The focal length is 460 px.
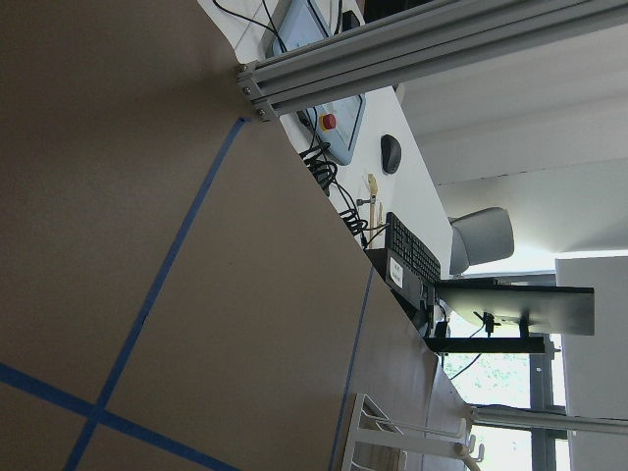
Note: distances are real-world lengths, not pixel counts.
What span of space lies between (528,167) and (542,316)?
1.320 meters

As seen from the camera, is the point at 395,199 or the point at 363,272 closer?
the point at 363,272

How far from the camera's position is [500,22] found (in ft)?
1.322

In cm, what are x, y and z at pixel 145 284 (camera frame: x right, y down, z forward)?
(-14.9, 4.0, 40.2)

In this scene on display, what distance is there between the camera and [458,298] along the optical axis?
3.535 feet

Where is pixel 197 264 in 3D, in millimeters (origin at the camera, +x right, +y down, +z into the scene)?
(-117, 26, 458)

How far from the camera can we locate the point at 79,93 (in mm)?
364

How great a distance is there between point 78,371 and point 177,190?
183 millimetres

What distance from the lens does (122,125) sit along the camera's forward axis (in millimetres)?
396

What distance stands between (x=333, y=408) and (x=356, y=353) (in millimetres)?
109

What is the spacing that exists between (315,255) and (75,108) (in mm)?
377

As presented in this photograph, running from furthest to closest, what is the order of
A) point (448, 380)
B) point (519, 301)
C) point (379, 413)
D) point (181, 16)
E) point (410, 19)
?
point (448, 380)
point (519, 301)
point (379, 413)
point (181, 16)
point (410, 19)

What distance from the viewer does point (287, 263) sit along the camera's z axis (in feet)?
1.958

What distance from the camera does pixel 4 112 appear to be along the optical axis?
1.027 ft

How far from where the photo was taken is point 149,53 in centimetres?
42.8

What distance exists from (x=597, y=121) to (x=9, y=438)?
248.4cm

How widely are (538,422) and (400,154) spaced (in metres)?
0.816

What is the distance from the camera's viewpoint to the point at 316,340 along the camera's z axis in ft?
2.101

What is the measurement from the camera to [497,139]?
7.702 feet

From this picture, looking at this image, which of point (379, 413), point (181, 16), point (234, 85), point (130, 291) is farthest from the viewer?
point (379, 413)

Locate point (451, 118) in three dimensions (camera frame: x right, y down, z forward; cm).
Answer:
(74.4, -65.0, 247.1)

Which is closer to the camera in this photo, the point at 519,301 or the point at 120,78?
the point at 120,78

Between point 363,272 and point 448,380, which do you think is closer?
point 363,272
